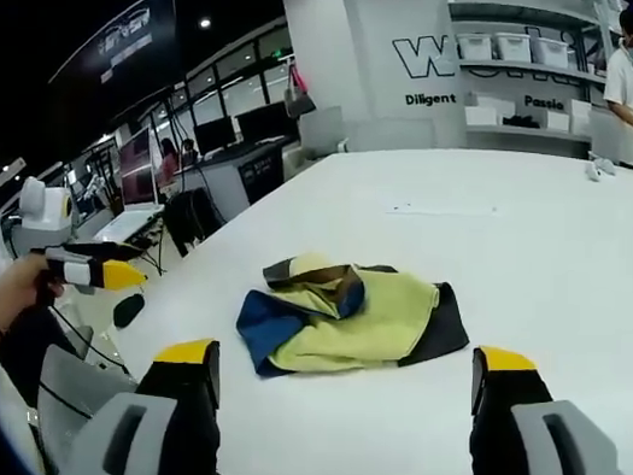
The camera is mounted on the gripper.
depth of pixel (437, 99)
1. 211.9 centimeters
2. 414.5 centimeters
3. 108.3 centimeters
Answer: 1.
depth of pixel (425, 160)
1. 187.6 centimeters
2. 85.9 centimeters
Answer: 2.
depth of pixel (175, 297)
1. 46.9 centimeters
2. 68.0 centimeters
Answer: 1.
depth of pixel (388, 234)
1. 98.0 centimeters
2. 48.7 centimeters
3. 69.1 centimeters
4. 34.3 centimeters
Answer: 2.
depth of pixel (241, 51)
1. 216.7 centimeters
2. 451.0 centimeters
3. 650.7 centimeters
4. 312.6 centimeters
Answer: 4.
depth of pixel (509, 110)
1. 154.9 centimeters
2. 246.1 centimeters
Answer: 1.
